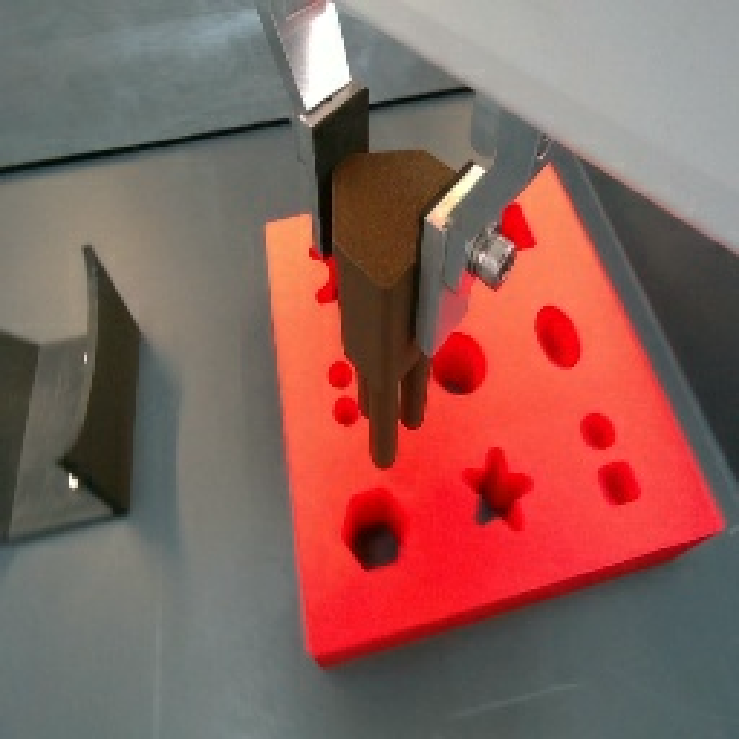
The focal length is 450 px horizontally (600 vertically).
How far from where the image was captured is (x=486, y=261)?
4.32 inches

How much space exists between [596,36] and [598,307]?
0.272 meters

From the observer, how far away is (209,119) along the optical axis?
45.3 cm

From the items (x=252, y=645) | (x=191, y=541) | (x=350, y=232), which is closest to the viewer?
(x=350, y=232)

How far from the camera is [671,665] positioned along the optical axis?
10.22 inches

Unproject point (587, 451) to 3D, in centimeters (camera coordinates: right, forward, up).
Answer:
(13.1, 26.0, -3.6)

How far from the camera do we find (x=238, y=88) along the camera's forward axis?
449 mm

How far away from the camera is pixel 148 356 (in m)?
0.356

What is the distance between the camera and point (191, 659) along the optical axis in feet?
0.882

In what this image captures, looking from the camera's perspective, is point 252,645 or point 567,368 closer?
point 252,645

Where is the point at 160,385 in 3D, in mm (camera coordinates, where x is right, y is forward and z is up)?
(-155, 345, -9)

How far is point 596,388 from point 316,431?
173 mm

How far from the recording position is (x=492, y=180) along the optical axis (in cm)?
10.3

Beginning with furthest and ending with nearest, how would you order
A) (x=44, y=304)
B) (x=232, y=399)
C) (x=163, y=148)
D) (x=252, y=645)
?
(x=163, y=148)
(x=44, y=304)
(x=232, y=399)
(x=252, y=645)

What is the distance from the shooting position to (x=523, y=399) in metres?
0.275

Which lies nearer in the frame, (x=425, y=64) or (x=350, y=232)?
(x=350, y=232)

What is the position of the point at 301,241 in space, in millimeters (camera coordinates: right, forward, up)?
(-44, 331, 71)

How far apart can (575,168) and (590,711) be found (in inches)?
13.45

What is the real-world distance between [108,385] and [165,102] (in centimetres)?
25.7

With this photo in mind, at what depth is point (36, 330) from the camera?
369 millimetres

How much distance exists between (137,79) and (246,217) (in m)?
0.165

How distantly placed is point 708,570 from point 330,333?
0.864ft
